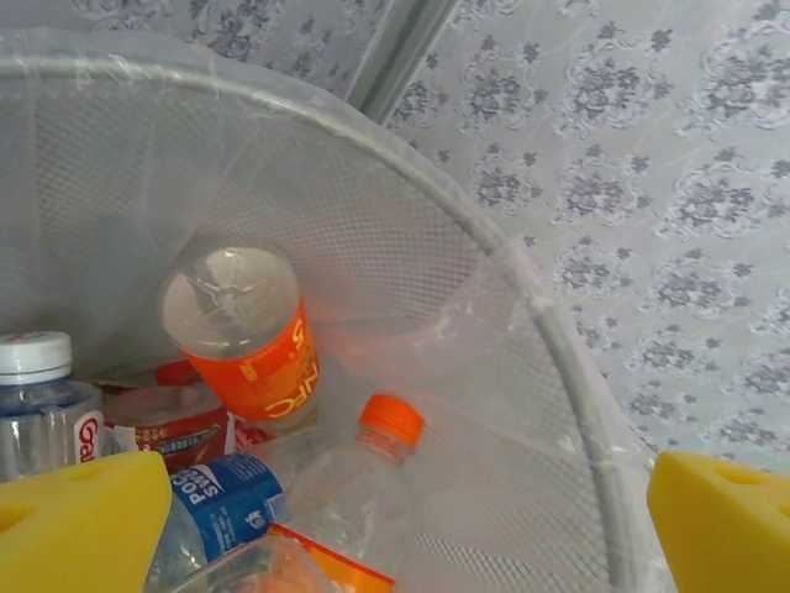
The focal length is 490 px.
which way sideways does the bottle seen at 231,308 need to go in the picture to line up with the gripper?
Right.
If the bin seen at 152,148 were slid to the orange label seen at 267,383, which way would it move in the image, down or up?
Down.
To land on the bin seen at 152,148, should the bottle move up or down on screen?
Up.
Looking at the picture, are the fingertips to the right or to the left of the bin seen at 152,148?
Right.
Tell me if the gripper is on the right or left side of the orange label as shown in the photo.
Right.
